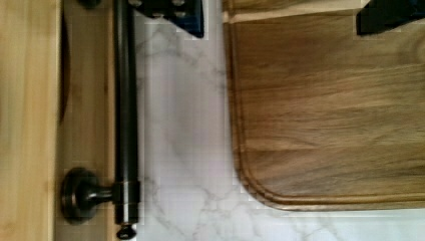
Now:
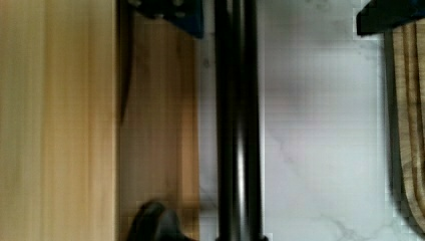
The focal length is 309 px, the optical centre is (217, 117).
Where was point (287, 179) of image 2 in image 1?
[176, 165]
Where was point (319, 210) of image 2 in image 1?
[194, 183]
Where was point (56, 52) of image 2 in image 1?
[32, 87]
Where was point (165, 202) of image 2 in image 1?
[92, 172]
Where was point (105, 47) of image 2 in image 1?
[54, 84]
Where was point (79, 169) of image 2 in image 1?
[39, 138]
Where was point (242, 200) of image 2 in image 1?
[125, 160]
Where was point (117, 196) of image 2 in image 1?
[56, 149]
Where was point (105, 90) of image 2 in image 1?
[53, 103]
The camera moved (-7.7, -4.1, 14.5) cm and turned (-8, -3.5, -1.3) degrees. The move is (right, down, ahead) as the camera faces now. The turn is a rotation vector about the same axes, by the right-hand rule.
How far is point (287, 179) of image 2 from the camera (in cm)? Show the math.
Same point in image 1: (176, 165)
Lens distortion: small
With the camera's turn undone = (176, 165) rotated by (8, 3.5, 1.3) degrees = (195, 121)
Parallax in x = 195 - 287 = -92 px
Pixels from centre = 195 - 217 = -22 px
Depth = (focal length · move right - pixels from centre · move ahead) / parallax = (309 · (-7.7) - (-22) · 14.5) / (-92) = (-2379.3 - (-319)) / (-92) = -2060.3 / (-92) = 22.4 cm
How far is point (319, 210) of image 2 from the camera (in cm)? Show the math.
Same point in image 1: (194, 183)
Lens distortion: small
With the camera's turn undone = (194, 183) rotated by (8, 3.5, 1.3) degrees = (212, 138)
Parallax in x = 212 - 319 = -107 px
Pixels from centre = 212 - 217 = -5 px
Depth = (focal length · move right - pixels from centre · move ahead) / parallax = (309 · (-7.7) - (-5) · 14.5) / (-107) = (-2379.3 - (-72.5)) / (-107) = -2306.8 / (-107) = 21.6 cm
